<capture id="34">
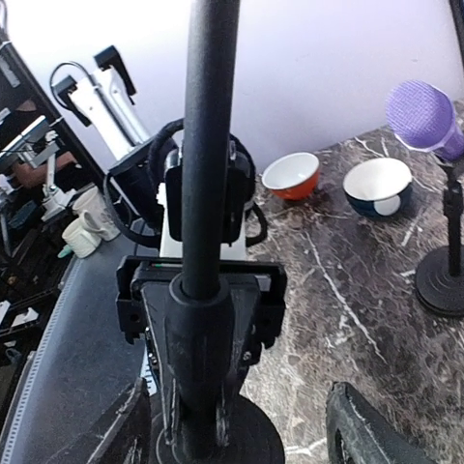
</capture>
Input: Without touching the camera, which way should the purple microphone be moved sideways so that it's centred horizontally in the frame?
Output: Left
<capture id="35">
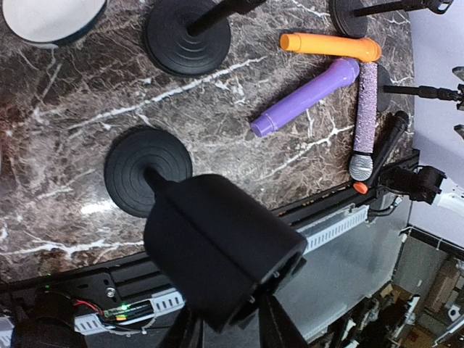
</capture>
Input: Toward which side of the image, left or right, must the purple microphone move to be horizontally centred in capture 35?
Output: Left
